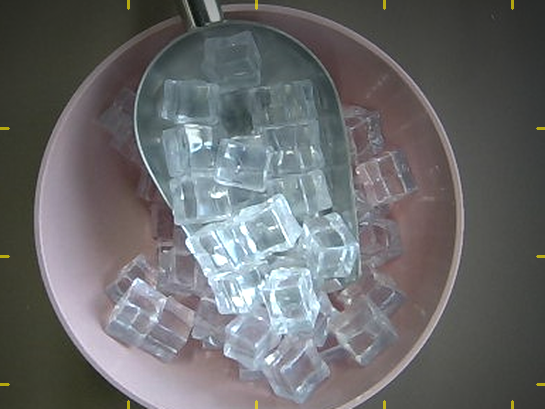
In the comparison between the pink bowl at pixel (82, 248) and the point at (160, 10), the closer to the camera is the pink bowl at pixel (82, 248).
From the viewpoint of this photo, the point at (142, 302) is 332 mm away.
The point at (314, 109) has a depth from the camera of 310 mm.
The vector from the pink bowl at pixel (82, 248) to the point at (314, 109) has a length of 140 mm.
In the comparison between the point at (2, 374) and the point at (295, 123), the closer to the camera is the point at (295, 123).
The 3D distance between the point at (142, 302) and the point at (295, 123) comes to 119 mm.
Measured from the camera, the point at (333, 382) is 324 mm away.
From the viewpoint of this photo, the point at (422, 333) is 302 mm away.
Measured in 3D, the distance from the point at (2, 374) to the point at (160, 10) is 246 mm.
